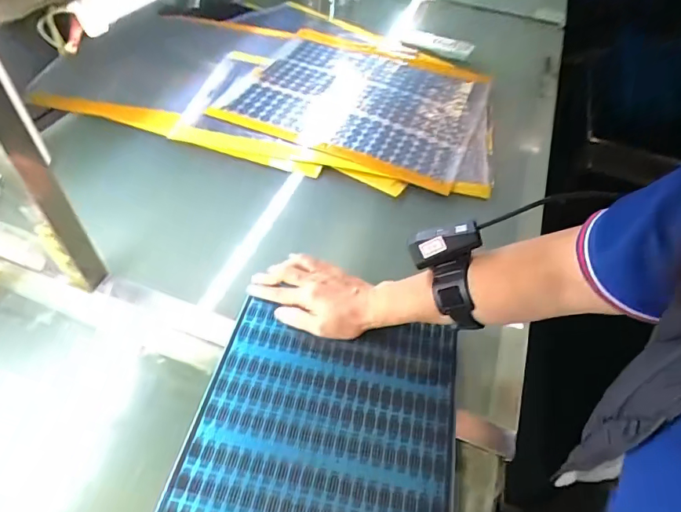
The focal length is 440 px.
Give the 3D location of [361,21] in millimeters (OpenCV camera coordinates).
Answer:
(68, -764, 1444)

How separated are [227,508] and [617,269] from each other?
0.37m

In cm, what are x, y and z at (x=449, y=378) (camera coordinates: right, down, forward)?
(11.9, 13.4, 48.4)

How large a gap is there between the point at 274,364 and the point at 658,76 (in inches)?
48.09

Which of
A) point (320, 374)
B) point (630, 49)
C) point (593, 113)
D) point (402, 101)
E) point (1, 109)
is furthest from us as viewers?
point (593, 113)

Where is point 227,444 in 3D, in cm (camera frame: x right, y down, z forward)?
(-10.9, 18.1, 42.5)

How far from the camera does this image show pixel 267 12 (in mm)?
1196

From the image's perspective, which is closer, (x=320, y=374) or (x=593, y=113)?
(x=320, y=374)

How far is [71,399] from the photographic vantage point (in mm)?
447

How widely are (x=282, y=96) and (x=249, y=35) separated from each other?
0.809 ft

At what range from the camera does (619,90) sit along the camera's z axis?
3.707ft

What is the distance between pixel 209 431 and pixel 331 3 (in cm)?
129.7

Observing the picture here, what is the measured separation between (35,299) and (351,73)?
0.71 metres

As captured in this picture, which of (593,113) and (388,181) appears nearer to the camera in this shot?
(388,181)

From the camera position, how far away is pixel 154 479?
40.4cm

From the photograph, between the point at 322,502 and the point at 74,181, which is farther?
the point at 74,181

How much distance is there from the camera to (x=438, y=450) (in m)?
0.44

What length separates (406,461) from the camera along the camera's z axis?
428 mm

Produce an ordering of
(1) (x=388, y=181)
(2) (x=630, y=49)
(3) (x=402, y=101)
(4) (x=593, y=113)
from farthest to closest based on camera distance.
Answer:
1. (4) (x=593, y=113)
2. (2) (x=630, y=49)
3. (3) (x=402, y=101)
4. (1) (x=388, y=181)

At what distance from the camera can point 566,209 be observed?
1.38 meters

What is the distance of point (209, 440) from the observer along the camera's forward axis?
0.43 meters

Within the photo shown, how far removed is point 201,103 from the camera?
80.8 cm

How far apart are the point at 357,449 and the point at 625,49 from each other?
1115 millimetres
